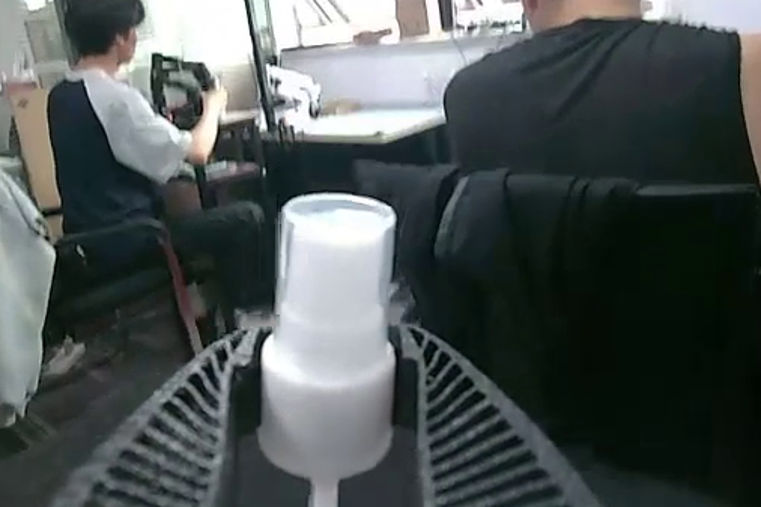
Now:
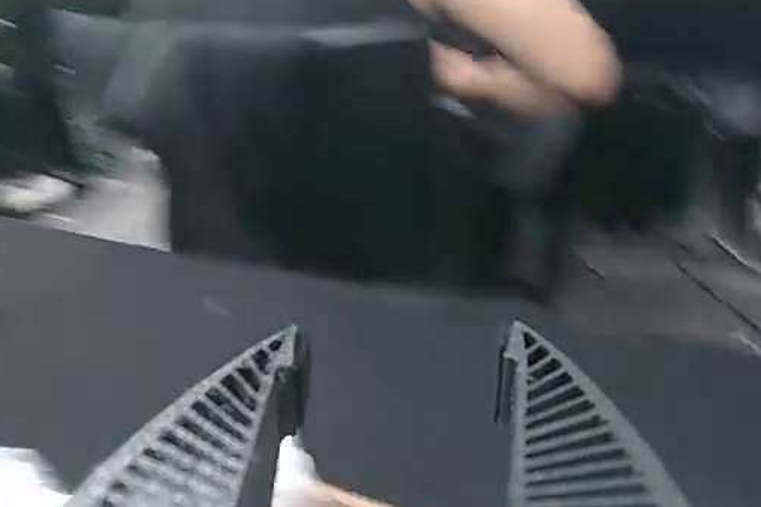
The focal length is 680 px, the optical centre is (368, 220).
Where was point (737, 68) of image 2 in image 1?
out of view
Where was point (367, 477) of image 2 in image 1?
out of view
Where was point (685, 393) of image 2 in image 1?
out of view
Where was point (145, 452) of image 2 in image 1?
on the gripper
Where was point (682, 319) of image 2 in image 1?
out of view
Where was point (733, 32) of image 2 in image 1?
out of view
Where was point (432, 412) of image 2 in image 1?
out of view
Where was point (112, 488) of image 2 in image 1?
on the gripper
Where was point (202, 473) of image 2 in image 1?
on the gripper
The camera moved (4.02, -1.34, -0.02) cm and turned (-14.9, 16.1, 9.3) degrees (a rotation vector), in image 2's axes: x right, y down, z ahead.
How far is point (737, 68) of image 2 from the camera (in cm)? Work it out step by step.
Same point in image 1: out of view, so can't triangulate
Depth ≈ 134.6 cm
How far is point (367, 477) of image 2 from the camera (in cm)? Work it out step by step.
Same point in image 1: out of view, so can't triangulate
Depth ≈ 39.7 cm
